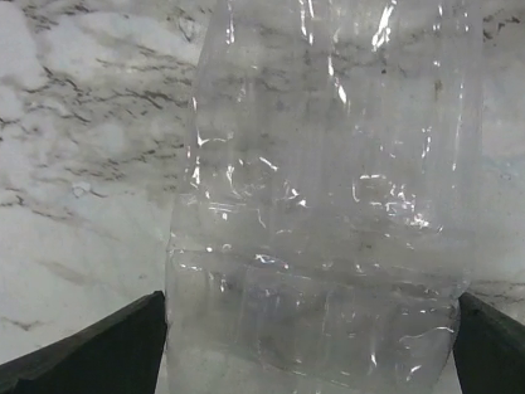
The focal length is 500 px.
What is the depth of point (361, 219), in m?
0.164
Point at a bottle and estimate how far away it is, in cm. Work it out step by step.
Pixel: (319, 254)
Endpoints: (171, 228), (470, 248)
Size in pixels = √((470 − 171)² + (248 − 228)²) = 300 px
True size ≈ 10.3 cm
Distance = focal length × true size ÷ size in pixels = 500 × 10.3 ÷ 300 = 17.2 cm
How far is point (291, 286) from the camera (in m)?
0.170
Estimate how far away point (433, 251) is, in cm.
16.2
